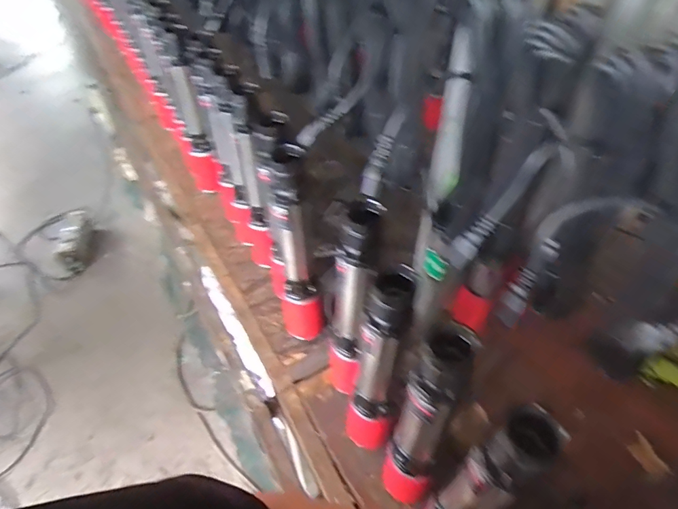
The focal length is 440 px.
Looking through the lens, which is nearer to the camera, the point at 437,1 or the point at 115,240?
the point at 437,1

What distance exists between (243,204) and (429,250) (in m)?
0.461

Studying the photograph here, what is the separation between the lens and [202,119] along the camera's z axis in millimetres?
1082

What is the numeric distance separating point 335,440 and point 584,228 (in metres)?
0.563

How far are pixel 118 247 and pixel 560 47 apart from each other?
85.85 inches

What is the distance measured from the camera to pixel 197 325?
71.56 inches

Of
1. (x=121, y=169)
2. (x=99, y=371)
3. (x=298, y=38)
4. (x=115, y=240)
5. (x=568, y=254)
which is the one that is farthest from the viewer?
(x=121, y=169)

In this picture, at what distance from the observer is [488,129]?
52.5cm

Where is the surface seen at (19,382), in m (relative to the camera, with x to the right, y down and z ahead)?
(-1.249, 0.500, 1.700)

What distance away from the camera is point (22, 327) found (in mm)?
1911

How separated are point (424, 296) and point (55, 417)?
5.165ft

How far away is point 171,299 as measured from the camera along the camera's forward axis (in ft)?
6.209

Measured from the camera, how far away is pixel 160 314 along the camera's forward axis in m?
1.871

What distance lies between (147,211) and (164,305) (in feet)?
1.753

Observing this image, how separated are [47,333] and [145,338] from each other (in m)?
0.400

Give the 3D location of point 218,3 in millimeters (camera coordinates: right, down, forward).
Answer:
(-246, -511, 889)

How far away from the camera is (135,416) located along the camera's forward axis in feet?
5.526

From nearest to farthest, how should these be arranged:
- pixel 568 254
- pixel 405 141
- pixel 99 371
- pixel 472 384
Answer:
pixel 568 254
pixel 405 141
pixel 472 384
pixel 99 371

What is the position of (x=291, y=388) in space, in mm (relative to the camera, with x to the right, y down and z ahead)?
(-94, 267, 867)

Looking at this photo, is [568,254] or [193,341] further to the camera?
[193,341]

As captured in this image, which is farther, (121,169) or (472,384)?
(121,169)

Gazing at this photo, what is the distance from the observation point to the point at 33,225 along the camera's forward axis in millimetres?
2386

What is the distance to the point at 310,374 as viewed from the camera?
2.893 feet
